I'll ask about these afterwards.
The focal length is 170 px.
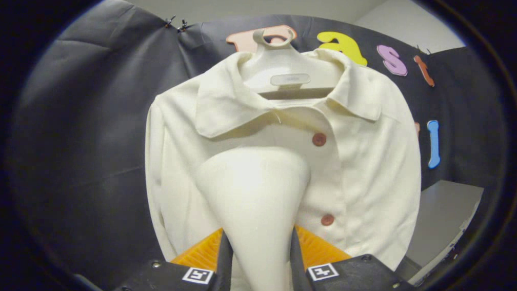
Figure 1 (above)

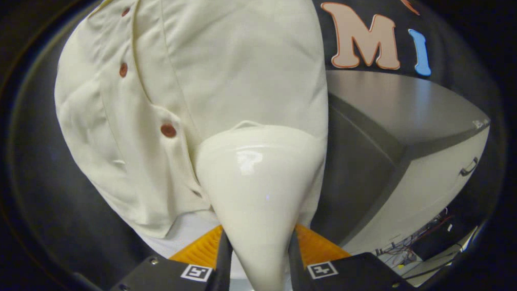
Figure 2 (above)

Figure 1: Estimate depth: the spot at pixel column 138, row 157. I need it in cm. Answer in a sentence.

The spot at pixel column 138, row 157 has a depth from the camera of 36.7 cm.

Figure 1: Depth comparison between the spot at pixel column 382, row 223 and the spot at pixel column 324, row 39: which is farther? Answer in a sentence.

Out of the spot at pixel column 382, row 223 and the spot at pixel column 324, row 39, the one further from the camera is the spot at pixel column 324, row 39.

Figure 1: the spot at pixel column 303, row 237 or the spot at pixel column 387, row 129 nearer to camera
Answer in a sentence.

Weighing the spot at pixel column 303, row 237 against the spot at pixel column 387, row 129 for camera distance, the nearer is the spot at pixel column 303, row 237.

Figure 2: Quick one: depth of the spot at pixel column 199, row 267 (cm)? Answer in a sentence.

Looking through the camera, the spot at pixel column 199, row 267 is about 6.0 cm away.

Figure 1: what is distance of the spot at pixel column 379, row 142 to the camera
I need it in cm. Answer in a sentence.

The distance from the camera to the spot at pixel column 379, row 142 comes out to 15.6 cm.

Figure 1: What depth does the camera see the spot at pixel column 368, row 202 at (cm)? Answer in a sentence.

The spot at pixel column 368, row 202 sits 14.7 cm from the camera.

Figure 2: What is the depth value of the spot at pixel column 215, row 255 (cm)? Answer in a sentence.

From the lens, the spot at pixel column 215, row 255 is about 8.0 cm away.

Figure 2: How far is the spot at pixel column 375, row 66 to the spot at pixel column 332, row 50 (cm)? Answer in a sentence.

The vector from the spot at pixel column 375, row 66 to the spot at pixel column 332, row 50 has a length of 17.0 cm.

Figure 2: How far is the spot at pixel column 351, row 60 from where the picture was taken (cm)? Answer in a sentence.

The spot at pixel column 351, row 60 lies at roughly 37.4 cm from the camera.

